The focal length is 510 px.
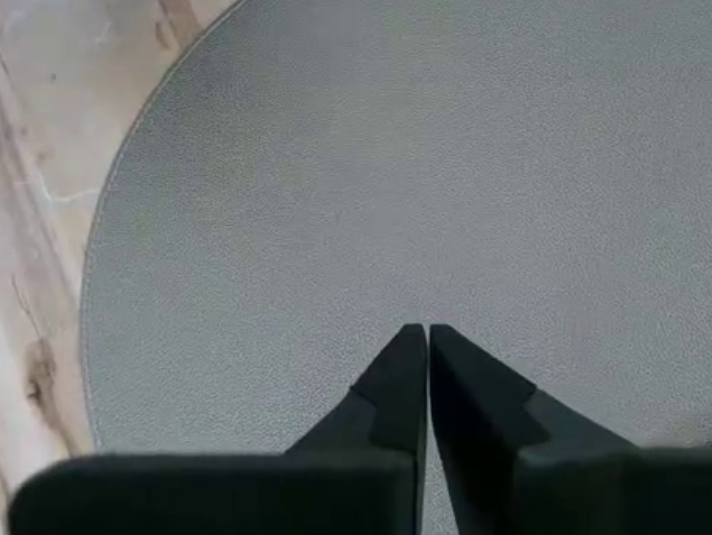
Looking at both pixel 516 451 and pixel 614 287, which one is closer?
pixel 516 451

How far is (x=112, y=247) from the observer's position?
241 millimetres

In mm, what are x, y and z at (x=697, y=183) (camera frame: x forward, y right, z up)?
(215, 152, 37)

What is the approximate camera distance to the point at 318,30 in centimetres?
24.8

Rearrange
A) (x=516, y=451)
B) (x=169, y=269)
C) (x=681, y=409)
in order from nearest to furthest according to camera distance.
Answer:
(x=516, y=451) < (x=681, y=409) < (x=169, y=269)

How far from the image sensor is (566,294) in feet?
0.700

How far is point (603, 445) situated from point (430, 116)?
198 mm

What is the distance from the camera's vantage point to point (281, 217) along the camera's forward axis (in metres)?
0.233

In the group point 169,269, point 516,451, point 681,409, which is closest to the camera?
point 516,451

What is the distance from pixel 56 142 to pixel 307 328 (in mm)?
159

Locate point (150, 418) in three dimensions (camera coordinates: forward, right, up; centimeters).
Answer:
(22.4, -9.0, -6.6)

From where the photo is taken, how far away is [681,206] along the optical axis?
21.4 centimetres

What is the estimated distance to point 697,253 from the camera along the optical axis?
0.689ft

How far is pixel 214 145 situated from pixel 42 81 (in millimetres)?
101

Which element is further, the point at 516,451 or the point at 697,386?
the point at 697,386

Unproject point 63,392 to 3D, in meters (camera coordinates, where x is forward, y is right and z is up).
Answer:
(0.233, -0.132, -0.056)

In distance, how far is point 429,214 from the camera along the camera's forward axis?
226mm

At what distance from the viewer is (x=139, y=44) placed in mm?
260

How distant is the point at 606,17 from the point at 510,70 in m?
0.054

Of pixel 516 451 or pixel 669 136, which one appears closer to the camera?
pixel 516 451

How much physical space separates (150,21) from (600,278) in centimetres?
25.4

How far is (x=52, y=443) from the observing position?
0.752 feet

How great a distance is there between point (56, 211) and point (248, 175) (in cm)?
9.6
